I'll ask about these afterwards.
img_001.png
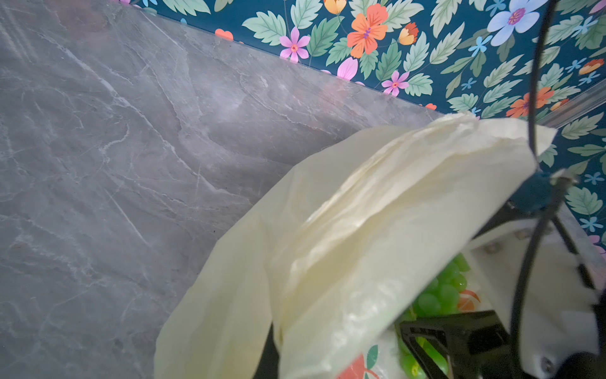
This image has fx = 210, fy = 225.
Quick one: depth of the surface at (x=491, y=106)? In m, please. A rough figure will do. 0.55
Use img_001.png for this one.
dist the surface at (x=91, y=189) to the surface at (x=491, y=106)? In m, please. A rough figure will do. 0.81
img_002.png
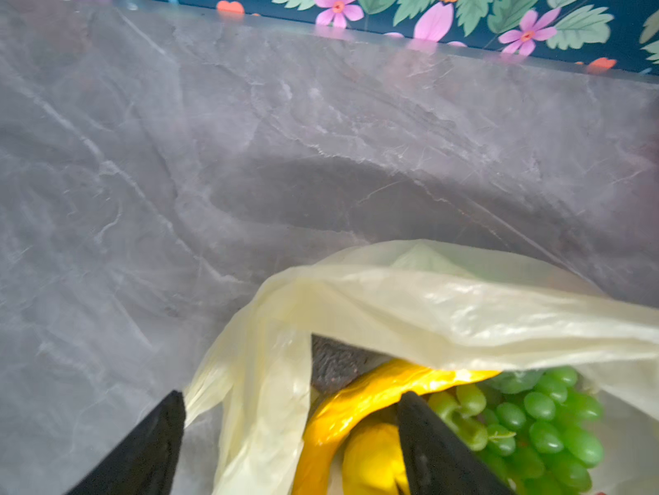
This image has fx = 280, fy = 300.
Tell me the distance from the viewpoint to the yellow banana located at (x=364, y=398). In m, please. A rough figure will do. 0.18
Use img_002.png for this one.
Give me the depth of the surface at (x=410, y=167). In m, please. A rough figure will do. 0.31
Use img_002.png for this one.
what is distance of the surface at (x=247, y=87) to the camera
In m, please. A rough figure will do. 0.29
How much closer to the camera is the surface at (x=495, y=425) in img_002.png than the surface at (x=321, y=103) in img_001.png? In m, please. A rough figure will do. 0.16
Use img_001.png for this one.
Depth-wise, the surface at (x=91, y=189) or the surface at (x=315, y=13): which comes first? surface at (x=91, y=189)
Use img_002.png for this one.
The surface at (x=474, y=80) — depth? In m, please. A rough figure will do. 0.36
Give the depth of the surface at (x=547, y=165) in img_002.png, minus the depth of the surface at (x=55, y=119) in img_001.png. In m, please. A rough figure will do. 0.14
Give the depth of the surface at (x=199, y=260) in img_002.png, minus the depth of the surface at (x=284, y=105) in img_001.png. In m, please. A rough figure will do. -0.10
